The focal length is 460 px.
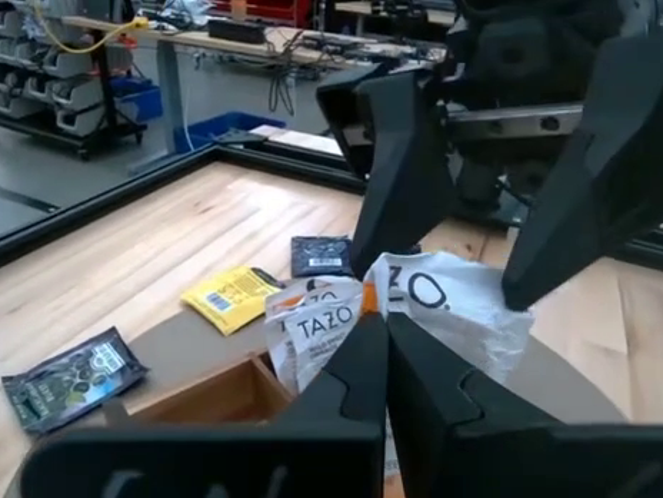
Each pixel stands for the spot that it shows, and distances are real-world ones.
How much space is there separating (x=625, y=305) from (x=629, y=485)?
469 mm

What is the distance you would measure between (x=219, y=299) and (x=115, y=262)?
0.126 m

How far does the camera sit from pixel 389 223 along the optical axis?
15.2 cm

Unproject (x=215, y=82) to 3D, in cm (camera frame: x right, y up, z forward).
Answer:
(-100.6, 144.4, 405.3)

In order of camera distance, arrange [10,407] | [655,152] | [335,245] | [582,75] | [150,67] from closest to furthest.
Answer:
[655,152], [582,75], [10,407], [335,245], [150,67]

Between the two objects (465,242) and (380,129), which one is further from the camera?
(465,242)

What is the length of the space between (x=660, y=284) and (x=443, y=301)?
46.3cm

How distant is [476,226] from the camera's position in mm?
539

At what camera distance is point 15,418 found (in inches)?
11.32

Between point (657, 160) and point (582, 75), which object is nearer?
point (657, 160)

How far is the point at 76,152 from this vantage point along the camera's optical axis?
112.13 inches

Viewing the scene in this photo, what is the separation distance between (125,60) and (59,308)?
119.34 inches

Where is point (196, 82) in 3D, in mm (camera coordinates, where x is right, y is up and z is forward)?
(-1152, 1425, 4003)

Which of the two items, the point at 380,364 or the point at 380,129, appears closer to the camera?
the point at 380,364

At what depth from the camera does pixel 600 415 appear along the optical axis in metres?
0.310

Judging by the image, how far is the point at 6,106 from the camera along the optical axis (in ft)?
9.396

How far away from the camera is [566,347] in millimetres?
372

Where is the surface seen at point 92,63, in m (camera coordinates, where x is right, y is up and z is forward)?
(-1.354, 1.049, 2.657)

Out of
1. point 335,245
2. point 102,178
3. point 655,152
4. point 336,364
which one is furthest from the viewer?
point 102,178

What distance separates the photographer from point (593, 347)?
0.373 metres

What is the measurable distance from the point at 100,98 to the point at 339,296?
2983mm

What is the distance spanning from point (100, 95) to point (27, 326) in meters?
2.820

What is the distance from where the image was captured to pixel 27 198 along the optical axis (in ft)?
7.733
